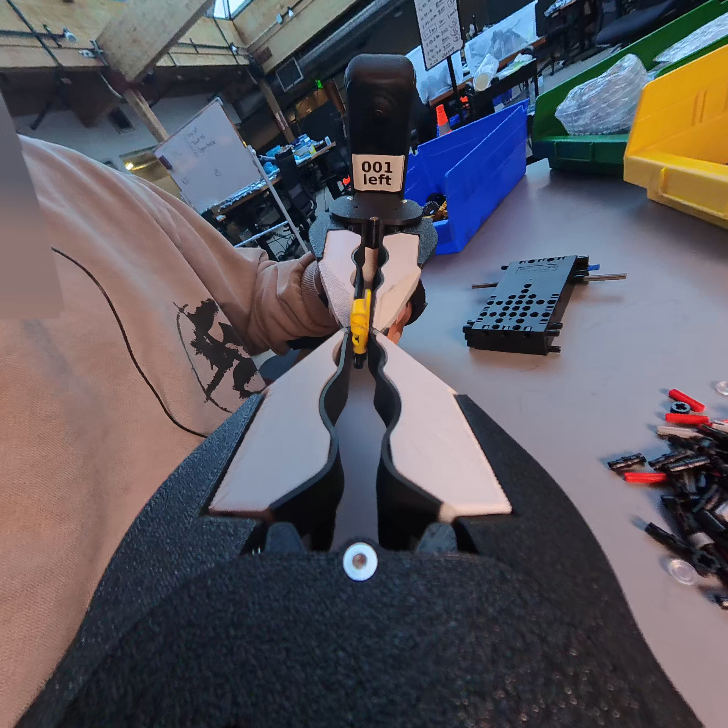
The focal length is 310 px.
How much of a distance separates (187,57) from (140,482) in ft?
24.140

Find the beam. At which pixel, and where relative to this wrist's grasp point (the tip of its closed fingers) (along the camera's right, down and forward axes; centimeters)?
[359, 315], offset (-0.2, -0.8, -1.4)

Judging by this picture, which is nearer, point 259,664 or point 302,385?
point 259,664

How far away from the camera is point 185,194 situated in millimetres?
2970

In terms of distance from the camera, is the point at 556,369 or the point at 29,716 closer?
the point at 29,716

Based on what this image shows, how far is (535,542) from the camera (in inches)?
2.30

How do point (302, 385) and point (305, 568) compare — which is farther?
point (302, 385)

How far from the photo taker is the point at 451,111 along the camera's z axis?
7.647 feet

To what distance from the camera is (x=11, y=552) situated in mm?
147

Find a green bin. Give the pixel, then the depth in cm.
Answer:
[571,130], 41.7 cm

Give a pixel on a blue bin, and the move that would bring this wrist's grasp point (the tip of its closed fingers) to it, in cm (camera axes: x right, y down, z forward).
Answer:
[473, 177], offset (14.3, -23.1, 24.9)

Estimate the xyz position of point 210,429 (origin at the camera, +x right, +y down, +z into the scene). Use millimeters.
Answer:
(-128, 54, 254)

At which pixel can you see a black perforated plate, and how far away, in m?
(520, 307), 0.253 m

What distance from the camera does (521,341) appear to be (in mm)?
240

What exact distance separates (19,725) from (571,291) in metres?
0.340

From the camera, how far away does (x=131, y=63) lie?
13.414 ft

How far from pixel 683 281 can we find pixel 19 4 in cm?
648.2

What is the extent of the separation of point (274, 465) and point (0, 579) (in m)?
0.181

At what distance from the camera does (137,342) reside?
235 mm

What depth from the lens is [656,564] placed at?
0.132 m

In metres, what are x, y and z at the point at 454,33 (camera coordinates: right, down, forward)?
(0.474, -1.743, 1.609)
